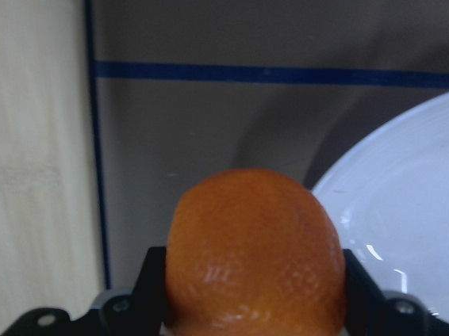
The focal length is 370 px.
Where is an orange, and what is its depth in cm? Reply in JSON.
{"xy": [255, 265], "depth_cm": 11.8}
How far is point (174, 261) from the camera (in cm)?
12.8
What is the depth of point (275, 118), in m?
0.217
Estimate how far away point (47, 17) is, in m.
0.181
